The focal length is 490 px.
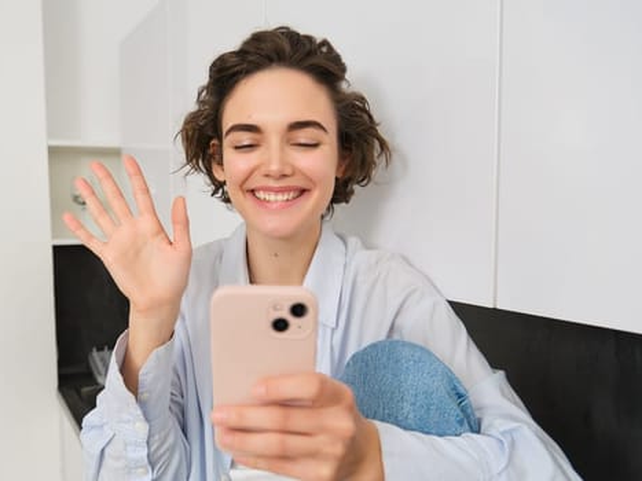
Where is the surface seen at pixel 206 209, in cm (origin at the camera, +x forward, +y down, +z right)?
(104, -7, -25)

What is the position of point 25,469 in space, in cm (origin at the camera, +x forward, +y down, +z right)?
(131, 68, -87)

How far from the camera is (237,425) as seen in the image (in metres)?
0.36

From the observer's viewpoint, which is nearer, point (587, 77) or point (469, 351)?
point (587, 77)

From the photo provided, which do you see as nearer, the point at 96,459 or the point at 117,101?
the point at 96,459

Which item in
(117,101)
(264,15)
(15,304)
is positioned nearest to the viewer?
(264,15)

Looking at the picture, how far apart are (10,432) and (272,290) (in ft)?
4.51

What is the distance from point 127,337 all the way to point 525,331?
1.93 ft

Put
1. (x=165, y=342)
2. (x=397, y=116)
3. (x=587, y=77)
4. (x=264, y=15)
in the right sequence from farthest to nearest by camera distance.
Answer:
1. (x=264, y=15)
2. (x=397, y=116)
3. (x=165, y=342)
4. (x=587, y=77)

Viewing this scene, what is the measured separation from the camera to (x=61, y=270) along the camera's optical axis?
58.8 inches

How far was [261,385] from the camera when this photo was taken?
0.36m

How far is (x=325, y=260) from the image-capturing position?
72cm

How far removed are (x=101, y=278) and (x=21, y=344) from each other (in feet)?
1.13

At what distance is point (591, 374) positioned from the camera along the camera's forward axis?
0.74 meters

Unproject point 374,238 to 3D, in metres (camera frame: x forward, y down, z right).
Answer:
(0.76, 0.00, 0.07)

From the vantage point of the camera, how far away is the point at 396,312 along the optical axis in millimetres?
662

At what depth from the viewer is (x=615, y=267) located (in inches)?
18.5

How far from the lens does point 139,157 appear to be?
132cm

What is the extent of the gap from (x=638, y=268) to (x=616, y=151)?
10 cm

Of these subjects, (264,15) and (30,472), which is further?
(30,472)

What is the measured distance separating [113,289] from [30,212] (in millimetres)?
407

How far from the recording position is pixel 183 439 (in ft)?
2.22

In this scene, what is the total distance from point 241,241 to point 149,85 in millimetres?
705
